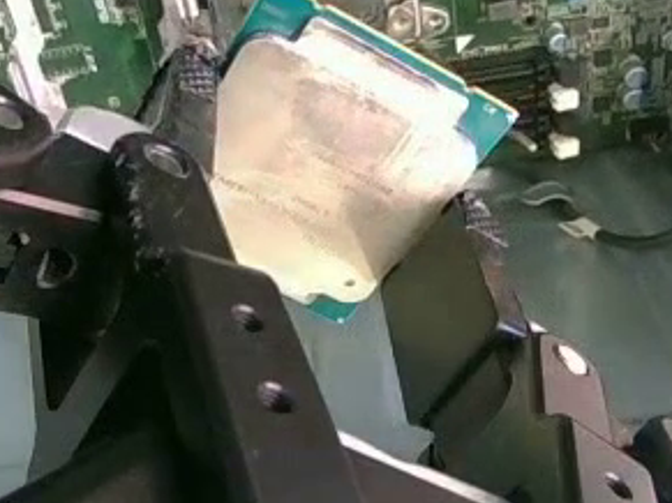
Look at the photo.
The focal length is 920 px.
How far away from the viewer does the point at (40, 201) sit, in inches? Roughly 4.0 in.
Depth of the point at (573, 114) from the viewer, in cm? The depth is 32.8 cm.
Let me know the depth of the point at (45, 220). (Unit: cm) Close to 10.2 cm.
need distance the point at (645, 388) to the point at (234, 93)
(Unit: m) Around 0.173 m.
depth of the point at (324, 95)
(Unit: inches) It's 5.4 in away.
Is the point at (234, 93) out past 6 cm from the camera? yes
